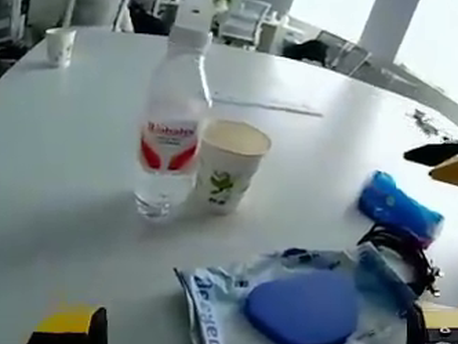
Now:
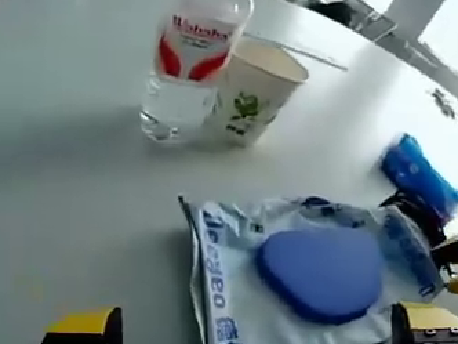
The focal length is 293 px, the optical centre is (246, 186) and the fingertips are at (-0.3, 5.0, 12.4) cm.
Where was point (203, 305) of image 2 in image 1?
out of view
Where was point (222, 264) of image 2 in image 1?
[214, 315]
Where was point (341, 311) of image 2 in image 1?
[321, 341]
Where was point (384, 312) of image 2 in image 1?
[362, 337]
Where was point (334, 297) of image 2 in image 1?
[314, 331]
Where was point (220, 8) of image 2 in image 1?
[183, 109]
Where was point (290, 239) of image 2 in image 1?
[272, 288]
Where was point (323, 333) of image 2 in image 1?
out of view
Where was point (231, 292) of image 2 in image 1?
[223, 336]
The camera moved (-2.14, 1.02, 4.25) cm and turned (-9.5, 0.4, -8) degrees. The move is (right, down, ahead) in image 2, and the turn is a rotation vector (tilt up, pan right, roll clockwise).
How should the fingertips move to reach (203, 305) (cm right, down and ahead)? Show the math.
Match in image 1: out of view, so can't triangulate
Depth ~ 14.7 cm
Right of the camera ~ -2.3 cm
Down from the camera ~ 6.4 cm
Offset = (right, down, depth) - fingertips = (-2.3, 6.4, 14.7) - (-0.3, 5.0, 12.4) = (-2.0, 1.4, 2.3) cm
Is that point where the fingertips would close? no
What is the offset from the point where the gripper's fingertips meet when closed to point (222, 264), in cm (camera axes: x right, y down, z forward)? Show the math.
Match in image 1: (214, 315)
Lens distortion: too large to triangulate
Depth ~ 16.8 cm
Right of the camera = (x - centre x) * depth / focal length = (222 - 246) * 16.8 / 293 = -1.4 cm
Down from the camera = (y - centre y) * depth / focal length = (264 - 186) * 16.8 / 293 = 4.5 cm
Offset = (right, down, depth) - fingertips = (-1.4, 4.5, 16.8) - (-0.3, 5.0, 12.4) = (-1.1, -0.5, 4.4) cm
Is that point where the fingertips would close? no
